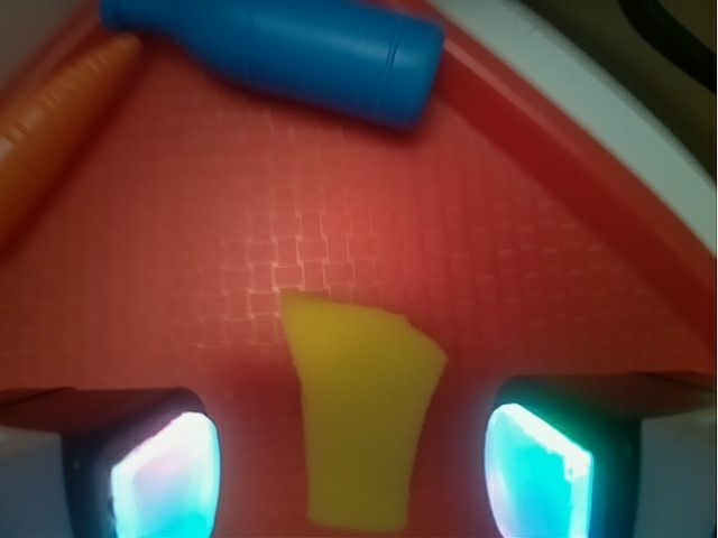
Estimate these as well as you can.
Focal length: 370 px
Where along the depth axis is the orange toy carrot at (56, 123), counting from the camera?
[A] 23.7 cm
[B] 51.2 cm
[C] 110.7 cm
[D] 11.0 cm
D
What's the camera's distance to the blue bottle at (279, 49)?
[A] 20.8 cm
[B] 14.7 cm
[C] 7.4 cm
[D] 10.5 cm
D
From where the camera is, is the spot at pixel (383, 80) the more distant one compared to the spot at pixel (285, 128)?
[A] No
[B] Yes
A
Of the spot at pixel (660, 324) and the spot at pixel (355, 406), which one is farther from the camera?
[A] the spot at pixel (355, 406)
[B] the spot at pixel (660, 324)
B
